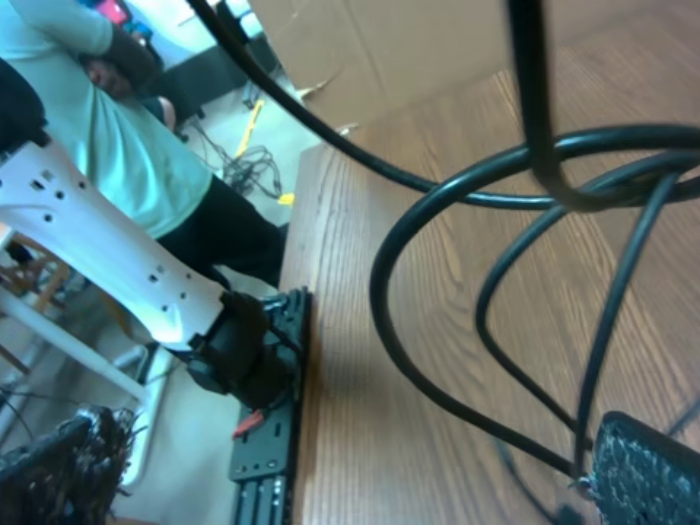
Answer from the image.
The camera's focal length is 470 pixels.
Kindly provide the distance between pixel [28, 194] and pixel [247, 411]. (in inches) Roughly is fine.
Best guess: 12 in.
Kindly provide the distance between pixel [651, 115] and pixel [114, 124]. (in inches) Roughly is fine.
Best guess: 39 in.
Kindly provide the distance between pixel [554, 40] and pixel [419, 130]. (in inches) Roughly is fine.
Best guess: 11 in.
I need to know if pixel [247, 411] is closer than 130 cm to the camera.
Yes.
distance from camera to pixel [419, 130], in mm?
Around 831 mm.
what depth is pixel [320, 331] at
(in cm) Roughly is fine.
It's 61 cm away.
